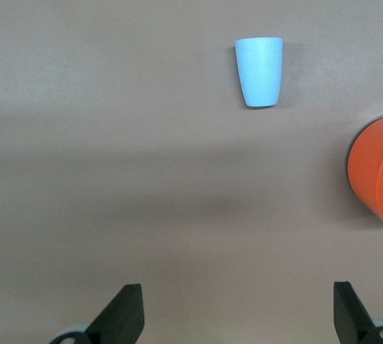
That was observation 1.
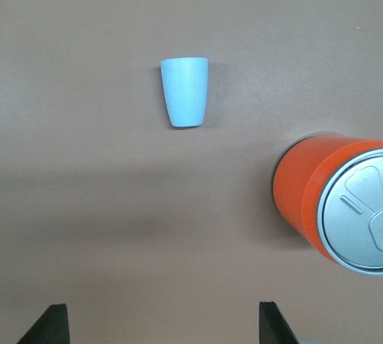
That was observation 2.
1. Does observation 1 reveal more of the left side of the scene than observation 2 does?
Yes
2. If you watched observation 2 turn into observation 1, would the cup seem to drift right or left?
Right
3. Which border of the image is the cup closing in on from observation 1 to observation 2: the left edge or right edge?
Left edge
